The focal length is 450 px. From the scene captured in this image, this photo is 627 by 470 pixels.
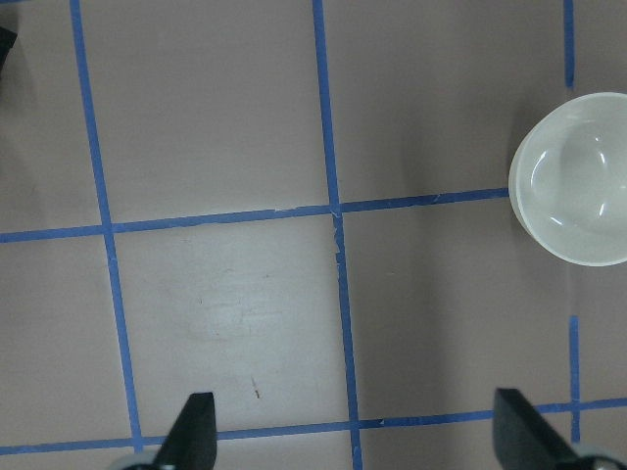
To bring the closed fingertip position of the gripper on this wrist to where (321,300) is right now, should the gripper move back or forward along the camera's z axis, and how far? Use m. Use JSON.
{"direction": "forward", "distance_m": 0.321}

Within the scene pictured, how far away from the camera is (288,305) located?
19.03 inches

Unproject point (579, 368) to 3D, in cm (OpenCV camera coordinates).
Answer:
(28.3, 14.2, 48.7)

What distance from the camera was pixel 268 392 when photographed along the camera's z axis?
19.53 inches

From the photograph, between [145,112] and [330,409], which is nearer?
[145,112]

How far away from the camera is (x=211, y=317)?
19.15 inches

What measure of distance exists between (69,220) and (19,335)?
0.141 metres

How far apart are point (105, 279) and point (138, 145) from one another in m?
0.146

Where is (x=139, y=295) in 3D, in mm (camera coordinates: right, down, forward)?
(-188, 62, 484)

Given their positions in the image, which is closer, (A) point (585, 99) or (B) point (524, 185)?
(A) point (585, 99)

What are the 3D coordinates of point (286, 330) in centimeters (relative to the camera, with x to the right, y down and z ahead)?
(-3.2, 10.0, 48.7)

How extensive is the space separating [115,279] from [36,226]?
9.8 cm

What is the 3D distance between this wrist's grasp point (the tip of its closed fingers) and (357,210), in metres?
0.322

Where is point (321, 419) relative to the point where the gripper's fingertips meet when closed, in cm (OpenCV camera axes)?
(-0.6, 14.3, 33.9)

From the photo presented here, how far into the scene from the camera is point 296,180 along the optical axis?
466 millimetres

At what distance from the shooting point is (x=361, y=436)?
0.501 metres

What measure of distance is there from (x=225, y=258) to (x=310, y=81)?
201 mm

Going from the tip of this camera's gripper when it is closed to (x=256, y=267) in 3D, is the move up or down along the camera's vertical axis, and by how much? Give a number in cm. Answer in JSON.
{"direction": "up", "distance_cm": 2.5}

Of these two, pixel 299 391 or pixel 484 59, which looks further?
pixel 299 391

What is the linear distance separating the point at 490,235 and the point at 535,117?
126 mm

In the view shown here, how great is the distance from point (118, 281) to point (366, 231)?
26.9 cm

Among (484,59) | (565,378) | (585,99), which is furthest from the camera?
(565,378)

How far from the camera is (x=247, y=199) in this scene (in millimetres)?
470

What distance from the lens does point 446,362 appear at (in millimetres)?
489

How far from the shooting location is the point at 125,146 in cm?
46.5

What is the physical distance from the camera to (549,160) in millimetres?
456

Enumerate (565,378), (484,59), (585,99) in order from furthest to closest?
(565,378) → (484,59) → (585,99)
